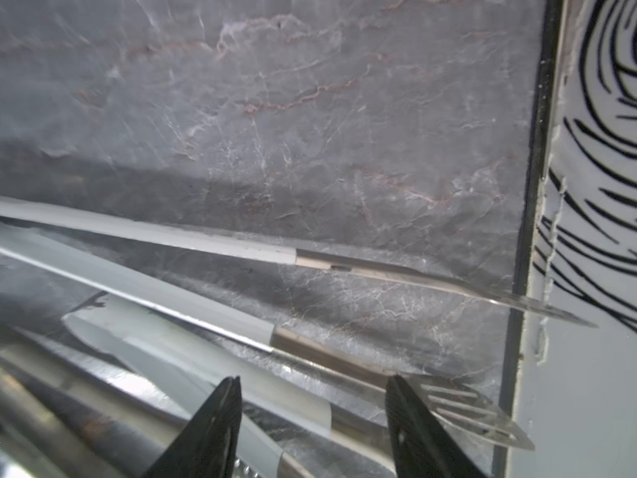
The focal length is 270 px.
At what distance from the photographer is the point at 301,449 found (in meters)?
0.171

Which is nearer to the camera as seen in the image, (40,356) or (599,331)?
(40,356)

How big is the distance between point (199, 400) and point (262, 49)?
16.1 centimetres

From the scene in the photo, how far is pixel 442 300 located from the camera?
16.1cm

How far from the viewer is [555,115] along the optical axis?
0.190 meters

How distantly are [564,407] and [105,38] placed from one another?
13.60 inches

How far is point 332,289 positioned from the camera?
15.0cm

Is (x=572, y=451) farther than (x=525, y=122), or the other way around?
(x=572, y=451)

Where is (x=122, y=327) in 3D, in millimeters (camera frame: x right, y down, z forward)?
(-90, 38, 120)

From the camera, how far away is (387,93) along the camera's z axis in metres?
0.132

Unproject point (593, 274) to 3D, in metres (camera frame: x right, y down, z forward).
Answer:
(0.175, 0.021, 0.175)

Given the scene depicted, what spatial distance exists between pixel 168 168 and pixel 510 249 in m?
0.191

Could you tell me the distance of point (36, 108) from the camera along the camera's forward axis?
114 mm

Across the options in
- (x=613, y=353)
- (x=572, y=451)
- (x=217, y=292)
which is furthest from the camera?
(x=572, y=451)

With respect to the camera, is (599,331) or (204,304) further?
(599,331)

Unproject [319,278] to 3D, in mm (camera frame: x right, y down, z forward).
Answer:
(0, 20, 148)

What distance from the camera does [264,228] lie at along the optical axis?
13.8 cm

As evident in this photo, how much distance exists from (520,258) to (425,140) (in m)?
0.092

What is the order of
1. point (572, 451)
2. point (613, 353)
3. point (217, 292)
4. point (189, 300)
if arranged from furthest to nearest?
1. point (572, 451)
2. point (613, 353)
3. point (217, 292)
4. point (189, 300)

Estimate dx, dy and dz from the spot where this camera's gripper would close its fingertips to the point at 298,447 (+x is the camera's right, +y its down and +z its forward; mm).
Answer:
(-11, 73, 74)

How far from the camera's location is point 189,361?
12.7cm

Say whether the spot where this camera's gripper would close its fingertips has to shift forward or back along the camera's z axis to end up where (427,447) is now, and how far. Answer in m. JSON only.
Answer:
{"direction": "back", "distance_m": 0.031}

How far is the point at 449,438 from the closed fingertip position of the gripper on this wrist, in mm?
44

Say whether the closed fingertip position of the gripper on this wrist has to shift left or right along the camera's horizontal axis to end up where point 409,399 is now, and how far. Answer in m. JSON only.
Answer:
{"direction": "right", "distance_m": 0.029}

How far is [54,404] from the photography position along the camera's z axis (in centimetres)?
14.2

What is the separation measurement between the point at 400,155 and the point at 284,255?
0.252 feet
